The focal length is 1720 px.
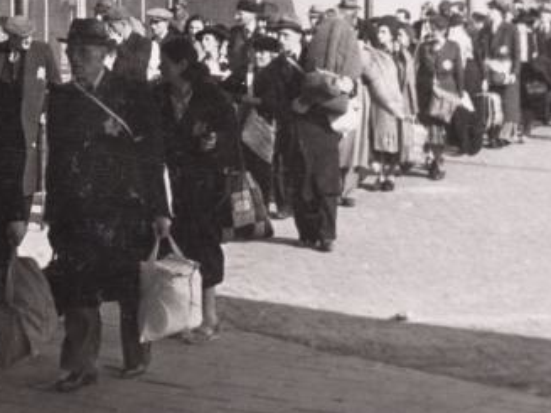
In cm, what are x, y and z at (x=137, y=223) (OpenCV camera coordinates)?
(-63, 8, 778)

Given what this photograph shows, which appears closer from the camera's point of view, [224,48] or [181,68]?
[181,68]

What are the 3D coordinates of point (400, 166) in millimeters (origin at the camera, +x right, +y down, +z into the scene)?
(1269, -412, 17559)

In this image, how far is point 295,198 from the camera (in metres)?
12.5

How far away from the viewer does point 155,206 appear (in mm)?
7820

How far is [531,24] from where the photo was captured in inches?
896

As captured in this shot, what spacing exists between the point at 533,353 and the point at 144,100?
2.72 meters

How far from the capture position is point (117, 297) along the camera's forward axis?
7.84 metres

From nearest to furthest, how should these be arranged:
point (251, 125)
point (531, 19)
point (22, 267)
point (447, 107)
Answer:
point (22, 267) < point (251, 125) < point (447, 107) < point (531, 19)

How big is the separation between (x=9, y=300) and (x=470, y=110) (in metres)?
11.6

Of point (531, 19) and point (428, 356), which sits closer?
point (428, 356)

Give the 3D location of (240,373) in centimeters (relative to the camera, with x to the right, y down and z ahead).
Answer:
(-17, 80, 825)

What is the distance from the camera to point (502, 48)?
20984mm

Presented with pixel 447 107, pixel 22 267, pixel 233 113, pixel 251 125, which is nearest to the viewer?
pixel 22 267

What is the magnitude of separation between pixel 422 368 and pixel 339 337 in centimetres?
77

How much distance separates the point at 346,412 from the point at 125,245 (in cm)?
124

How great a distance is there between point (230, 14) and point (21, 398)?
76.0 feet

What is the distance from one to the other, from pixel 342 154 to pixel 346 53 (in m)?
1.30

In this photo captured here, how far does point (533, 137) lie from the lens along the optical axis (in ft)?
75.2

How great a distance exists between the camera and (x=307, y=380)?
8172mm

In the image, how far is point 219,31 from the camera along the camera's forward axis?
13780 mm

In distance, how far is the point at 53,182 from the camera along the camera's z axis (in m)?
7.67
